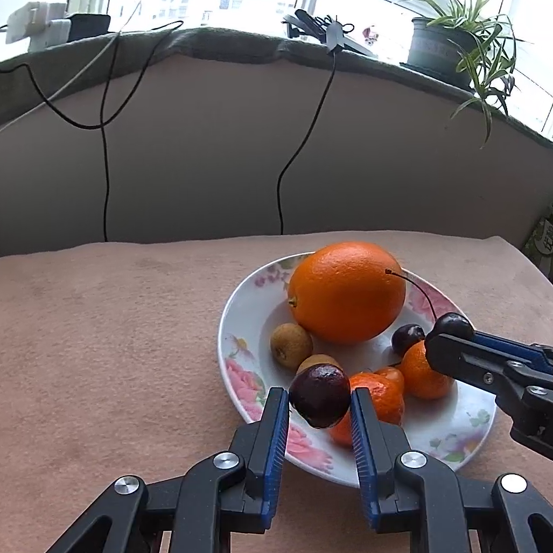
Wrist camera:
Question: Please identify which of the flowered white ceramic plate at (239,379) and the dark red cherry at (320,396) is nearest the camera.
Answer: the dark red cherry

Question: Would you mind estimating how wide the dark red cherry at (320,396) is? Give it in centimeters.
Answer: ~2.2 cm

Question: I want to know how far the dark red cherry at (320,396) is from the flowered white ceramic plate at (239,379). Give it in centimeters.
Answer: ~6.2 cm

